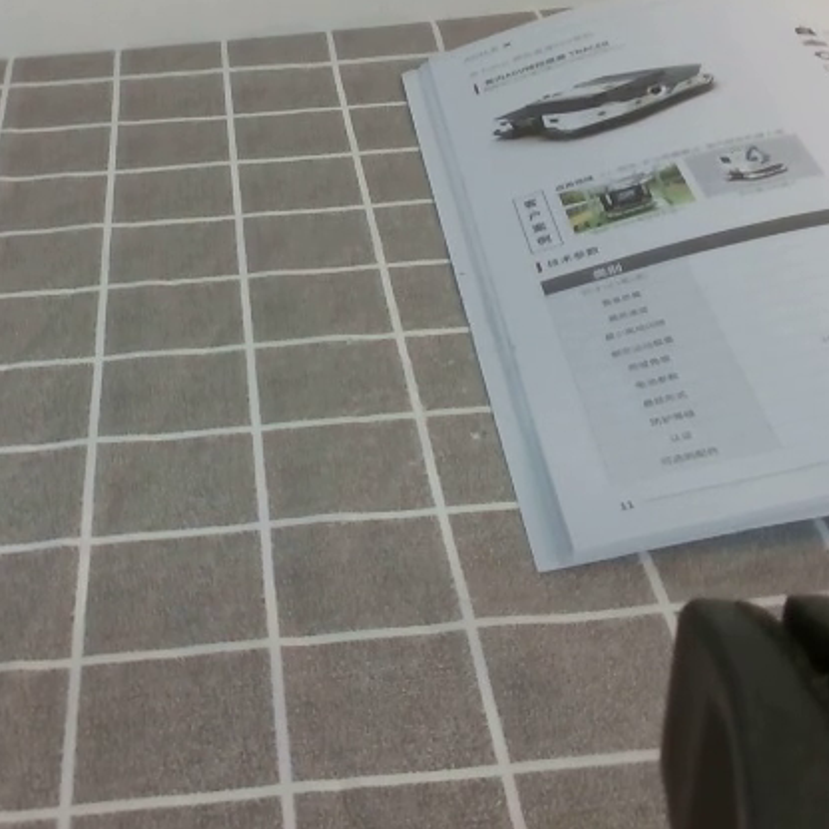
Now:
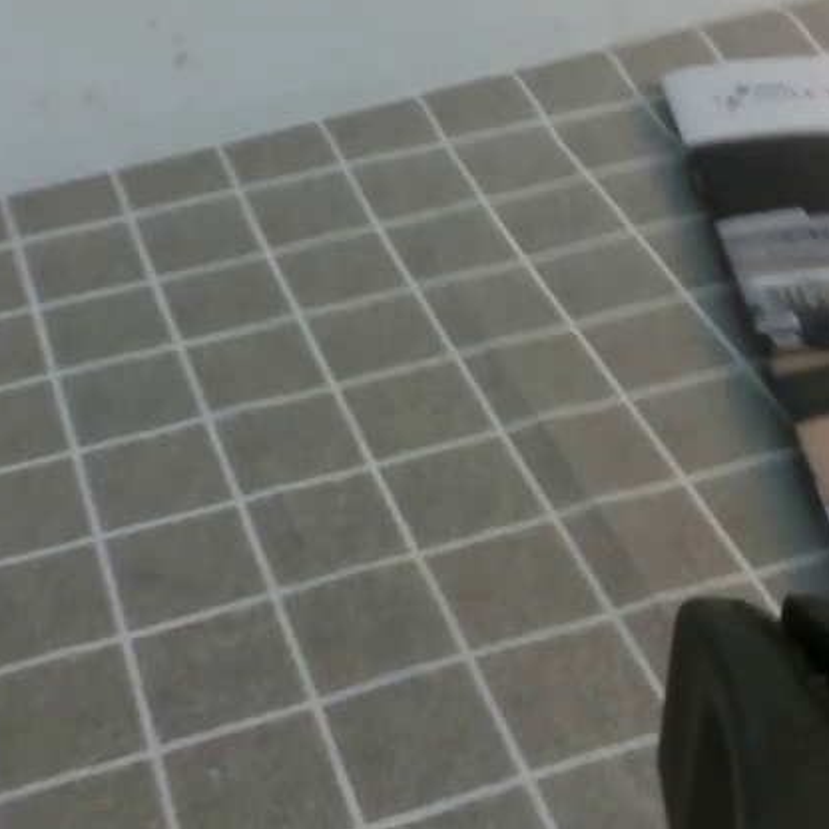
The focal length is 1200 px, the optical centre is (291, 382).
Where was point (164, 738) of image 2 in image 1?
[436, 410]
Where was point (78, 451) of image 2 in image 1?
[373, 205]
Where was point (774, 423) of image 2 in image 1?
out of view
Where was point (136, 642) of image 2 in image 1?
[415, 341]
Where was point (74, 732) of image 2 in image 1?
[351, 395]
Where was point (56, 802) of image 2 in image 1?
[331, 439]
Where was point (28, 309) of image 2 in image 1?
[337, 105]
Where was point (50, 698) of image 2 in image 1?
[331, 369]
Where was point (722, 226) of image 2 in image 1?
out of view
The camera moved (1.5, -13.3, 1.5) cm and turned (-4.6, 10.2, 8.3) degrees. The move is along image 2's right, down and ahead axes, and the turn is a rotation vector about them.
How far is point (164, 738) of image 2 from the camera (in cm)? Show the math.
In image 1: (436, 410)
Lens distortion: small
Corrected for the turn = (436, 410) rotated by (4.6, -10.2, -8.3) degrees = (218, 308)
Disparity in y = 308 - 738 = -430 px
Pixels from centre = 308 - 382 = -74 px
Depth = (focal length * move down - pixels from centre * move ahead) / disparity = (1200 * (-13.3) - (-74) * 1.5) / (-430) = (-15960 - (-111)) / (-430) = -15849 / (-430) = 36.9 cm
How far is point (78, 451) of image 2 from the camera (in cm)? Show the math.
In image 1: (373, 205)
Lens distortion: small
Corrected for the turn = (373, 205) rotated by (4.6, -10.2, -8.3) degrees = (125, 109)
Disparity in y = 109 - 451 = -342 px
Pixels from centre = 109 - 382 = -273 px
Depth = (focal length * move down - pixels from centre * move ahead) / disparity = (1200 * (-13.3) - (-273) * 1.5) / (-342) = (-15960 - (-409.5)) / (-342) = -15550.5 / (-342) = 45.5 cm
